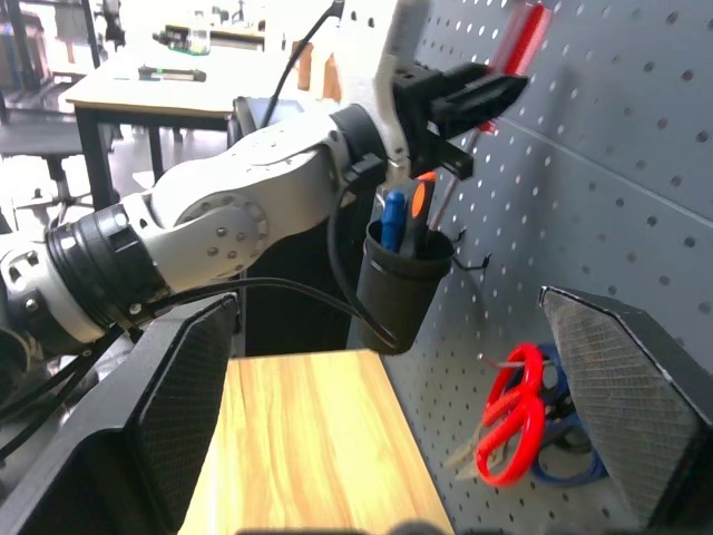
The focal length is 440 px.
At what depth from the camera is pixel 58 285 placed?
0.22 m

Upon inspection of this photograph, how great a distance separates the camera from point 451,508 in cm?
44.4

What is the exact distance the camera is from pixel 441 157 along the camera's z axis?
267 mm

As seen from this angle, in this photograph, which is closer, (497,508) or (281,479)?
(497,508)

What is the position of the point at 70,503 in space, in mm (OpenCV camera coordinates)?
(-35, 30, 55)

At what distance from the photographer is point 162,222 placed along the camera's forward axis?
235 millimetres

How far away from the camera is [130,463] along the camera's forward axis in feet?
0.20

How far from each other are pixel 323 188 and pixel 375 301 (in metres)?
0.17

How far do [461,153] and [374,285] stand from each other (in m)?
0.17

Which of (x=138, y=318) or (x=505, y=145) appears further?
(x=505, y=145)

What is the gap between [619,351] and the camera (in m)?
0.08

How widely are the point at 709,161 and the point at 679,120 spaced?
2.7cm

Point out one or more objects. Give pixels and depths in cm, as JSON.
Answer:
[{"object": "black cup", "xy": [407, 279], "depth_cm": 37.6}, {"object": "red scissors", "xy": [509, 419], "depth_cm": 25.8}]

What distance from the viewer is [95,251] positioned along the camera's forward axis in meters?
0.22

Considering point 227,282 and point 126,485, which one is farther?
point 227,282

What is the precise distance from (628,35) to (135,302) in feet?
1.02

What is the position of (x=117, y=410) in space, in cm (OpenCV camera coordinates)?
(-3.3, 2.1, 6.2)

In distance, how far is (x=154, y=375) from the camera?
6.8 centimetres
